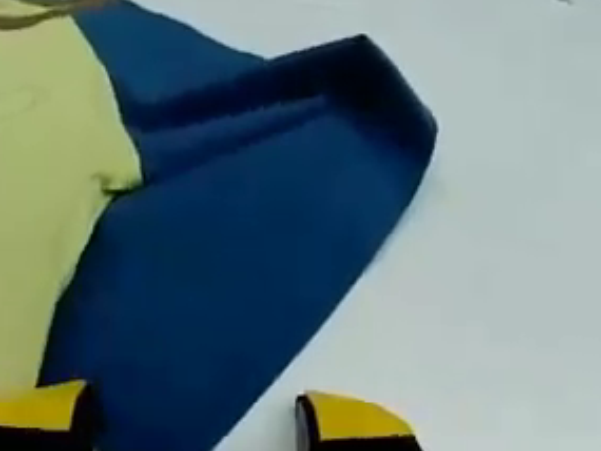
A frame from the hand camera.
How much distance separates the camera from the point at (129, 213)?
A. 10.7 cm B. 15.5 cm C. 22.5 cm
B
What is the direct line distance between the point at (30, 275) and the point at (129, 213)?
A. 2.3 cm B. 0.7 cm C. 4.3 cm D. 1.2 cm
C
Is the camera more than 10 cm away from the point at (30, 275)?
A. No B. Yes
B
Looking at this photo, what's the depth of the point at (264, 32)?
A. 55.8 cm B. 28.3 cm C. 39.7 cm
B
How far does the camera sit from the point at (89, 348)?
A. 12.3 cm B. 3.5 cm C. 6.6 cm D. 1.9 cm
A
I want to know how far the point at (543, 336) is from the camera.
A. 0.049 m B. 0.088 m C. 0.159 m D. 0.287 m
C
